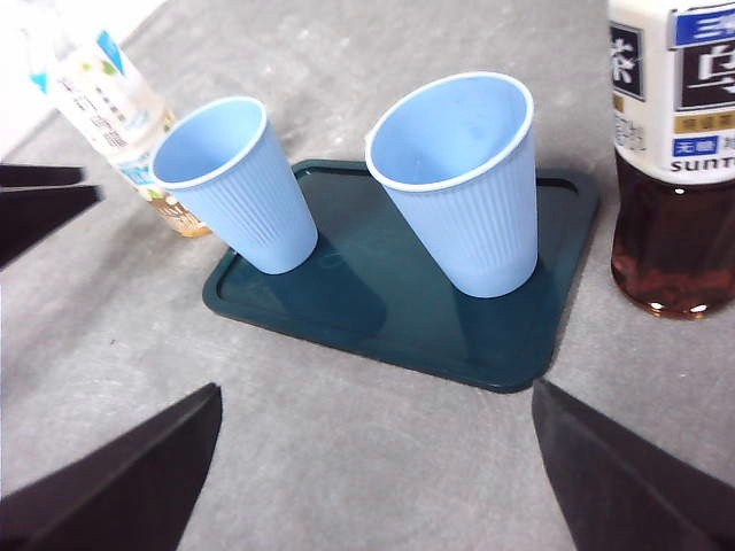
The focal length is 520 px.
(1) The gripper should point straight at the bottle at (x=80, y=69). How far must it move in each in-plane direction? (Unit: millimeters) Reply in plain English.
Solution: Move the gripper 199 mm to the left and 74 mm up.
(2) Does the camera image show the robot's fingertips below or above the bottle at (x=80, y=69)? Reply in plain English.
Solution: In the camera image, the robot's fingertips are below the bottle at (x=80, y=69).
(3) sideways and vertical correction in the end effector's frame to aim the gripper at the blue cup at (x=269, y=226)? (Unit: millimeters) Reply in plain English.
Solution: In gripper coordinates, pointing the fingers straight at the blue cup at (x=269, y=226) calls for a shift of 74 mm to the left and 26 mm down.
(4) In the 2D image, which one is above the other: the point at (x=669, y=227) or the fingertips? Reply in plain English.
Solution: The point at (x=669, y=227) appears above the fingertips in the 2D image.
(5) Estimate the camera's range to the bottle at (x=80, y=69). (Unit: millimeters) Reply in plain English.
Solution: Approximately 349 mm.
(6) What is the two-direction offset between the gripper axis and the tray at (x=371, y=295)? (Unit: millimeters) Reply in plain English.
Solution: In the tool frame, pointing the fingers straight at the tray at (x=371, y=295) calls for a shift of 4 mm to the left and 69 mm down.
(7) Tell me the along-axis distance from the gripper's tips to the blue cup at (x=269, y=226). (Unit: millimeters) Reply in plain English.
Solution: Approx. 237 mm.
